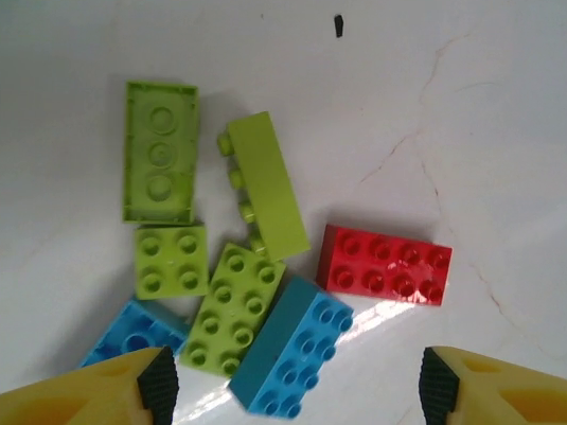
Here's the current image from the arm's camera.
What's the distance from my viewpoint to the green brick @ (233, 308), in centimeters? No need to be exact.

20

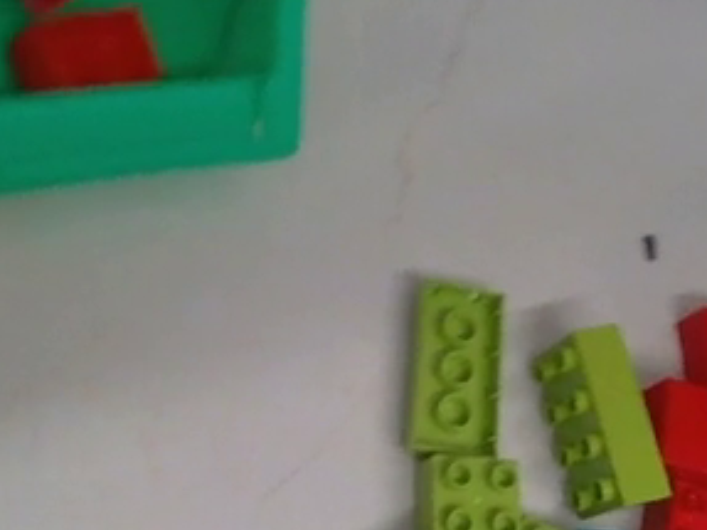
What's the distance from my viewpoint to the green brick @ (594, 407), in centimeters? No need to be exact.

33

